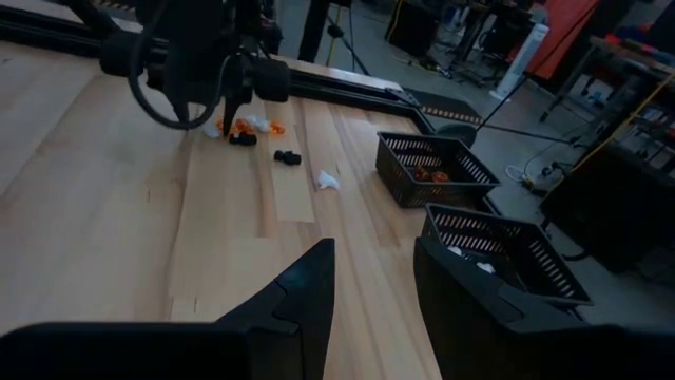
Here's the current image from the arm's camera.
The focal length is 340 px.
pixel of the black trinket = column 287, row 158
